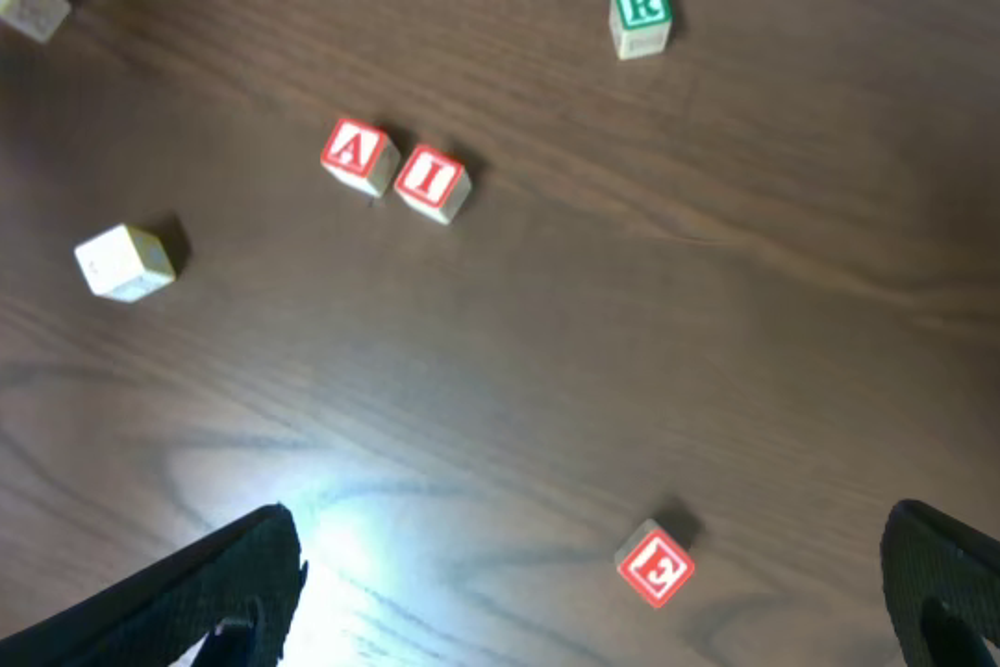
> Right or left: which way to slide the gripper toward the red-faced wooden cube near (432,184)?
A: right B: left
B
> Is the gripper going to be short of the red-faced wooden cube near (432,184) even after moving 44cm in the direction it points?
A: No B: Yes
A
